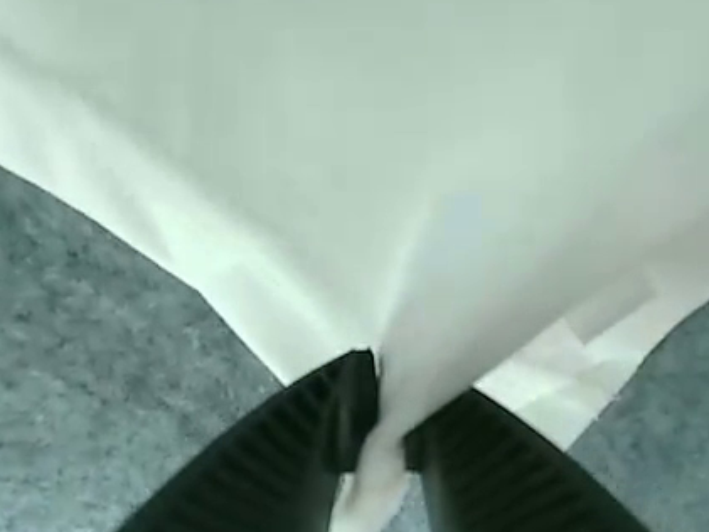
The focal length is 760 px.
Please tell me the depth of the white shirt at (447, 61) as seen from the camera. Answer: It's roughly 15.1cm from the lens.
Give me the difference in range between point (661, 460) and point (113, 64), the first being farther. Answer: 2.4cm behind.
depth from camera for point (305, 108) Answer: It's 15.5cm away.
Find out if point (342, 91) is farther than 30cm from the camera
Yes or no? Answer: No.
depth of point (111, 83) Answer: I'd say 15.3cm.
